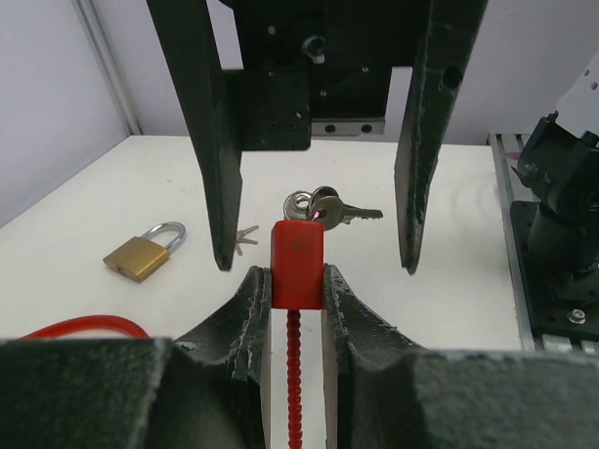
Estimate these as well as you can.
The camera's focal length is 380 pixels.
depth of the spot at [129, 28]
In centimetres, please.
71.7 cm

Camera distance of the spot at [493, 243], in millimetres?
433 mm

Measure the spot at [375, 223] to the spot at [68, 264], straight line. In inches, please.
15.6 in

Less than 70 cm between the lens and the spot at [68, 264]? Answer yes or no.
yes

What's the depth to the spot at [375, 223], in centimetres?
48.5 cm

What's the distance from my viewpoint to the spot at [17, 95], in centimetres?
61.2 cm

